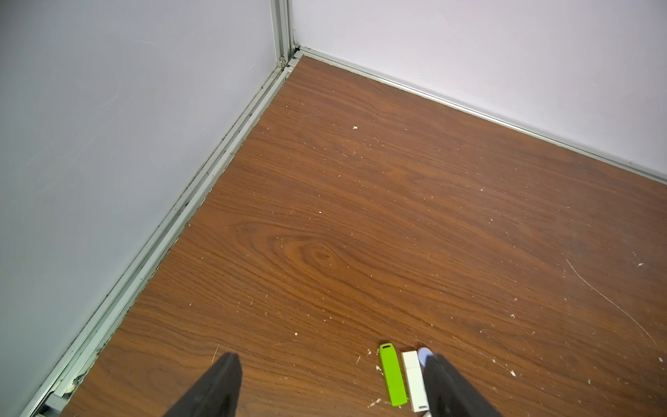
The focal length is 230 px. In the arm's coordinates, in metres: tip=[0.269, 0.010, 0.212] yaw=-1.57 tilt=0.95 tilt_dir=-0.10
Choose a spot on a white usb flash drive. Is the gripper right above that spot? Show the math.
White usb flash drive: at (411, 359)
Where the gripper would land: (311, 349)
Offset right in the picture ~ 0.115 m
Offset up in the picture ~ -0.011 m
Picture right, in the arm's axes = (cos(yaw), sin(yaw)) = (cos(-1.57), sin(-1.57)) = (0.001, -1.000)
Picture up, in the arm's axes = (-sin(yaw), cos(yaw)) = (1.000, 0.001)
Move = offset right * picture right + offset up * picture up = 0.115 * (0.001, -1.000) + (-0.011) * (1.000, 0.001) = (-0.011, -0.115) m
Target = tip + move = (0.269, 0.010) + (-0.011, -0.115) = (0.258, -0.105) m
Distance to move = sqrt((-0.011)**2 + (-0.115)**2) = 0.116 m
Lined up (within 0.02 m)? 0.116 >= 0.02, so no
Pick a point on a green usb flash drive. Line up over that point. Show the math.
Green usb flash drive: at (387, 352)
Where the gripper would land: (311, 349)
Offset right in the picture ~ 0.087 m
Offset up in the picture ~ -0.003 m
Picture right, in the arm's axes = (cos(yaw), sin(yaw)) = (cos(-1.57), sin(-1.57)) = (0.001, -1.000)
Picture up, in the arm's axes = (-sin(yaw), cos(yaw)) = (1.000, 0.001)
Move = offset right * picture right + offset up * picture up = 0.087 * (0.001, -1.000) + (-0.003) * (1.000, 0.001) = (-0.003, -0.087) m
Target = tip + move = (0.269, 0.010) + (-0.003, -0.087) = (0.266, -0.077) m
Distance to move = sqrt((-0.003)**2 + (-0.087)**2) = 0.087 m
Lined up already (within 0.02 m)? 0.087 >= 0.02, so no
